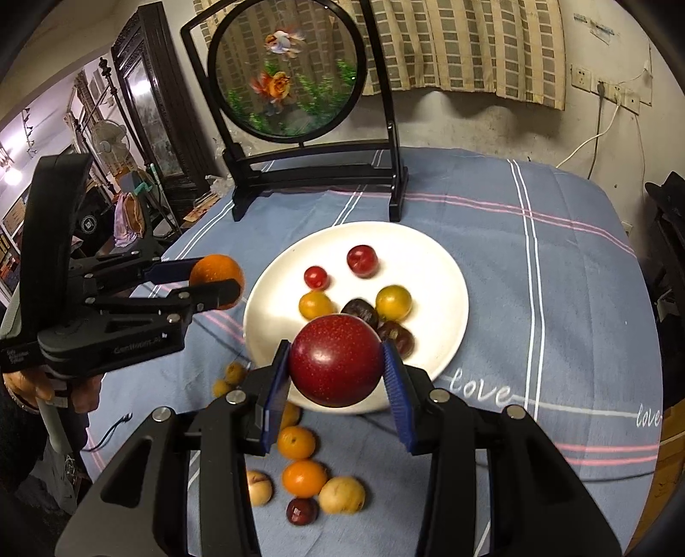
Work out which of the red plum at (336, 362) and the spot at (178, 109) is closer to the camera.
The red plum at (336, 362).
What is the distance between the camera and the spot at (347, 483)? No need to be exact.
I'd say 170 mm.
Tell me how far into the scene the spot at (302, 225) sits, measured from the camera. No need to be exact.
About 447 mm.
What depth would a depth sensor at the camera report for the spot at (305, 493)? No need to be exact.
I'd estimate 171 mm.
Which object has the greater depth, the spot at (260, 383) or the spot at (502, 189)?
It would be the spot at (502, 189).
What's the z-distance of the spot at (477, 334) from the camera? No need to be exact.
About 250 mm from the camera.
